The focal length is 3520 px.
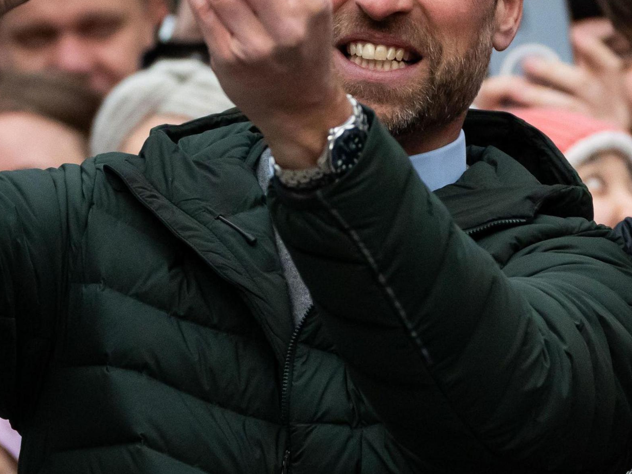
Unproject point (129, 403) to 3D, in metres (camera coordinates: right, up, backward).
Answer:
(-0.23, -0.21, -4.42)

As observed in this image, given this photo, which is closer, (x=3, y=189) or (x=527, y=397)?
(x=527, y=397)

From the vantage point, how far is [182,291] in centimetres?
452

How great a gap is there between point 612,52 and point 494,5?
12.8 ft

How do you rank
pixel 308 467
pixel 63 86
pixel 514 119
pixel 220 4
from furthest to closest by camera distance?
pixel 63 86, pixel 514 119, pixel 308 467, pixel 220 4

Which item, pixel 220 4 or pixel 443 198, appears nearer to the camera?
pixel 220 4

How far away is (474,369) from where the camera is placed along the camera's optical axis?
374 centimetres

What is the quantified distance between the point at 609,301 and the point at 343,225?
2.72 feet

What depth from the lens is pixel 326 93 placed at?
145 inches

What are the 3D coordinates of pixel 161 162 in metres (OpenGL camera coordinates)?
(-0.21, 0.10, -4.78)

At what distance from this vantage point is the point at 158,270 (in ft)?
14.9

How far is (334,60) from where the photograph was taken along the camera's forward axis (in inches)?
192

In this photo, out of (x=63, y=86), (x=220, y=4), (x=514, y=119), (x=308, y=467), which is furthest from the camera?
(x=63, y=86)

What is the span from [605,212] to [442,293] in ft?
13.2

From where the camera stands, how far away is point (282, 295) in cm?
449

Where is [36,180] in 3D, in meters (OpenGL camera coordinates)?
(-0.37, 0.08, -4.72)

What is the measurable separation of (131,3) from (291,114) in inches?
281

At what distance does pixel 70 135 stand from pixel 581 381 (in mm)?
5344

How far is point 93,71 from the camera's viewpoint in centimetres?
1044

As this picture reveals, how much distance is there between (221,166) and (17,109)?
4.56 m

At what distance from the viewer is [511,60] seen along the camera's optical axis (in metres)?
8.82

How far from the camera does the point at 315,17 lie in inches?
142

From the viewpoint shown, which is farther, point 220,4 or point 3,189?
point 3,189
